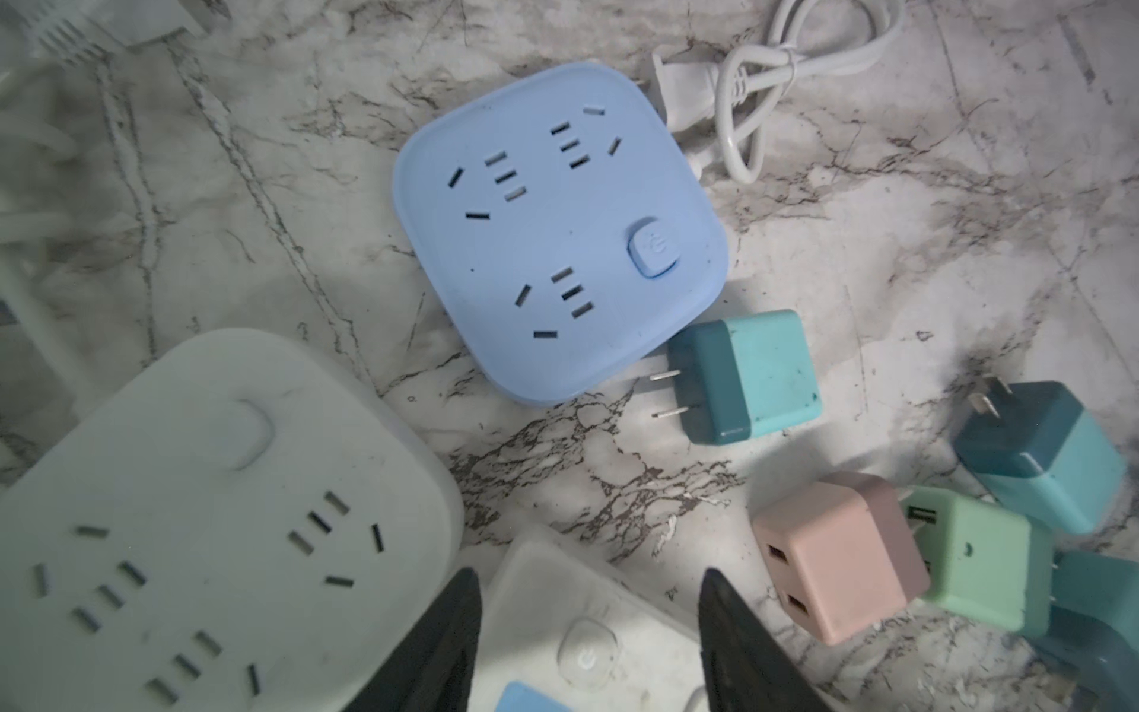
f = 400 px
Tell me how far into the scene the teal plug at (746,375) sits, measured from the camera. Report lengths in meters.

approximately 0.139 meters

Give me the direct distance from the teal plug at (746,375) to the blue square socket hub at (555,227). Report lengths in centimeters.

approximately 8.0 centimeters

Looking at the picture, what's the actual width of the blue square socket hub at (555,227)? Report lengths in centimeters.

approximately 9.8 centimeters

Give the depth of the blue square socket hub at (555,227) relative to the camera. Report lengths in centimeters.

approximately 13.1 centimeters

